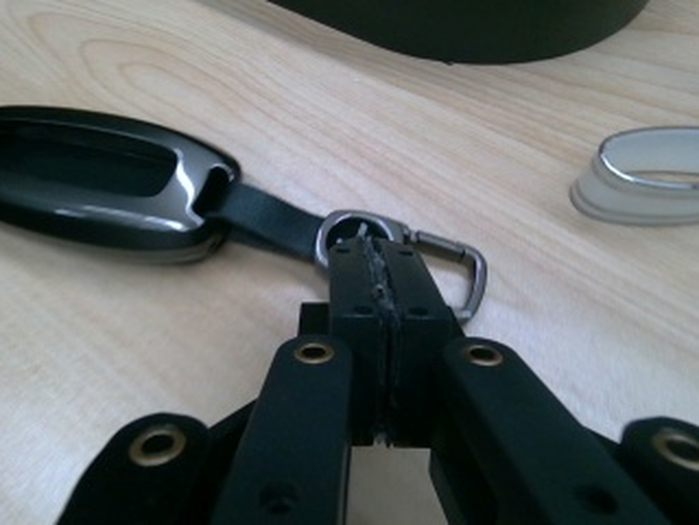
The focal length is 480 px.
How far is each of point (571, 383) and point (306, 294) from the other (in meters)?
0.065

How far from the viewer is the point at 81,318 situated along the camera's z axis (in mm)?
115

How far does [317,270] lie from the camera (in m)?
0.118

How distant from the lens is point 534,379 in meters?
0.067

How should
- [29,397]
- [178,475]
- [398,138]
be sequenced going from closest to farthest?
[178,475] < [29,397] < [398,138]

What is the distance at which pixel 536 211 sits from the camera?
13.3 cm

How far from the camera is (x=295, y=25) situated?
172 millimetres

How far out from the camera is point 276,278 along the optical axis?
0.121m

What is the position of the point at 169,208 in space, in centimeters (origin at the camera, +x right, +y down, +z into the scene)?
(-4.4, -1.3, 11.5)

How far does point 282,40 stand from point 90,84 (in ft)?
0.222

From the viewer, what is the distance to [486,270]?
4.79 inches

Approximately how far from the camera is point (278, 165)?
0.460 ft

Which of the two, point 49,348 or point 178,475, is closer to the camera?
point 178,475

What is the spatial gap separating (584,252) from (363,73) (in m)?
0.090

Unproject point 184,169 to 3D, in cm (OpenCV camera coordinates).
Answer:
(-4.2, -2.4, 11.9)

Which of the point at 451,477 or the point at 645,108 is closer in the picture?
the point at 451,477

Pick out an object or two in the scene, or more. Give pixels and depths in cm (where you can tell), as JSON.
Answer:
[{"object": "carabiner clip", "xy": [464, 272], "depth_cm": 12.3}, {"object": "pale loop strap", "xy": [689, 173]}, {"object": "metal ring", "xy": [357, 232]}, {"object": "black key fob", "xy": [75, 182], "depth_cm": 11.9}]

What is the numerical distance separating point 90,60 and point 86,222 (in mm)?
83
